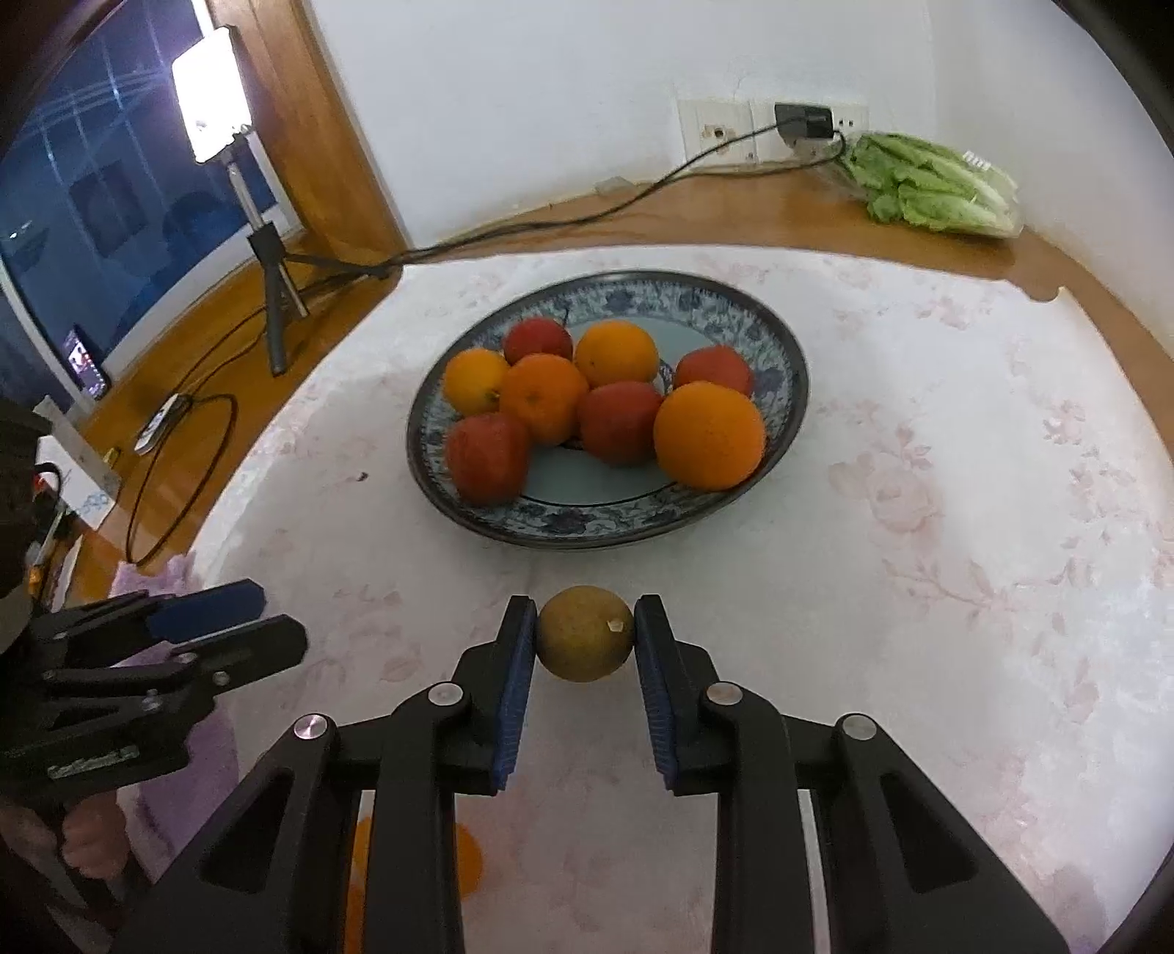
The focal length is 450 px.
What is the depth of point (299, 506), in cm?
20.9
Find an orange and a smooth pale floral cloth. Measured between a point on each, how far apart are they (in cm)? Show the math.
Orange: pixel (706, 432), depth ~ 13.1 cm
Smooth pale floral cloth: pixel (952, 561), depth ~ 12.0 cm
Offset in the image plane ~ 10.2 cm
Depth offset = 13.1 - 12.0 = 1.1 cm
Straight-line distance = sqrt(offset in the image plane**2 + depth offset**2) = sqrt(10.2**2 + 1.1**2) = 10.3 cm
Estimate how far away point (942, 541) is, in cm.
12.5
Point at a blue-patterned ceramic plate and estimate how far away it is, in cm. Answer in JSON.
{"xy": [577, 501], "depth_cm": 16.6}
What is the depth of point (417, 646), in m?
0.149
